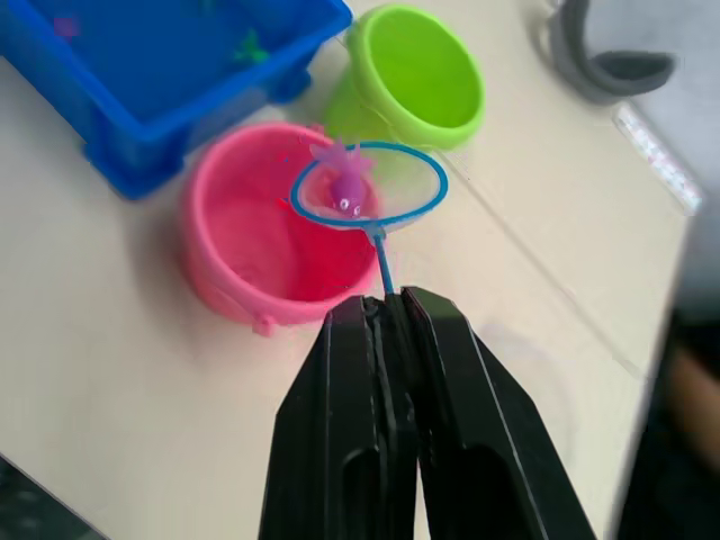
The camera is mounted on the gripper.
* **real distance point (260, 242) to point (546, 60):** 0.485 metres.
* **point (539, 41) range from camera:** 0.575 metres.
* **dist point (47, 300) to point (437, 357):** 0.260 metres.
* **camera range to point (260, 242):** 0.301 metres.
